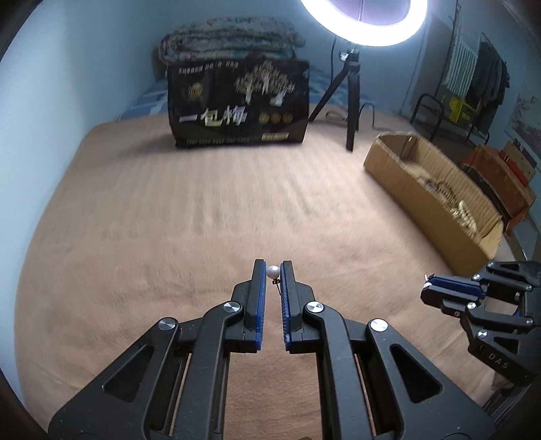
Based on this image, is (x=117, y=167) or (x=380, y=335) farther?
(x=117, y=167)

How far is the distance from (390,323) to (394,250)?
93 millimetres

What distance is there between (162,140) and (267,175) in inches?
8.85

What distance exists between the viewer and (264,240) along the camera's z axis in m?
0.223

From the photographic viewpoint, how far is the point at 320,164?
12.86 inches

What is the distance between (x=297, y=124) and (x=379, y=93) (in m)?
1.882

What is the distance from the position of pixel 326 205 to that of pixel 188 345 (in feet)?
0.772

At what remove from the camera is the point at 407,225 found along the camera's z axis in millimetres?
252

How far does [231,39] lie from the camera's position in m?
0.742

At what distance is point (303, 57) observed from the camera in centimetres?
124.5

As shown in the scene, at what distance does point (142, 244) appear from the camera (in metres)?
0.202

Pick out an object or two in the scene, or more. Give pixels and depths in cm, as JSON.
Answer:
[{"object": "black tripod", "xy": [352, 102], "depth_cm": 33.8}, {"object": "tan blanket", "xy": [189, 217], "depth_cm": 23.4}, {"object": "black printed bag", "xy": [240, 105], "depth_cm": 30.7}, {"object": "white pearl earring", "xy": [273, 271], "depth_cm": 12.3}]

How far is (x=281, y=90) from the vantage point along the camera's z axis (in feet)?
0.997

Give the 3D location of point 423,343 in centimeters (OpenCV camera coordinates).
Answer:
(16.5, 14.0, 14.6)

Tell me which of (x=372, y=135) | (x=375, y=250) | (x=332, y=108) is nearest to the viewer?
(x=375, y=250)

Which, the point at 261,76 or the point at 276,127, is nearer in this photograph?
the point at 261,76

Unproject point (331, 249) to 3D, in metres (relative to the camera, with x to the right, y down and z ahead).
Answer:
(0.067, 0.040, 0.220)

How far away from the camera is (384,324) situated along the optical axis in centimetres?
6.3
